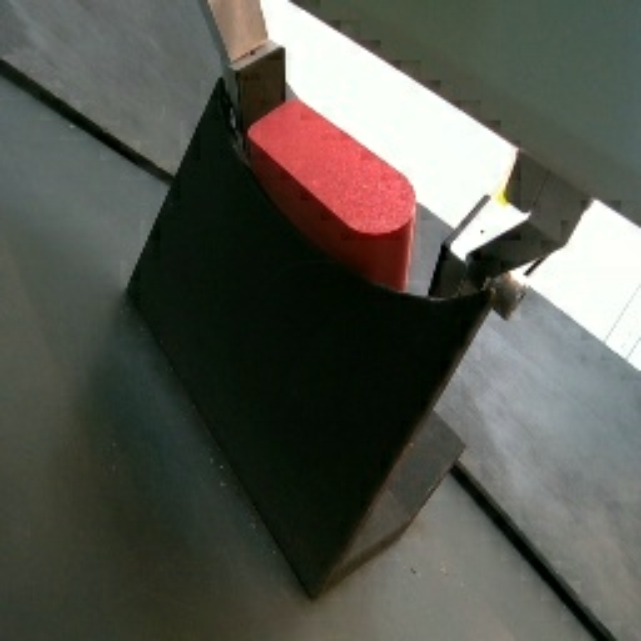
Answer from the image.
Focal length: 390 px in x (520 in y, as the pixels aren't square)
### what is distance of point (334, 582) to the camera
about 11.2 cm

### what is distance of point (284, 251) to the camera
about 12.3 cm

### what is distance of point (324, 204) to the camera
about 11.3 cm

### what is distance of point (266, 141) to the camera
about 13.1 cm

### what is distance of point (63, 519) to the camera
about 7.4 cm

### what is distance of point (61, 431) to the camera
about 8.8 cm

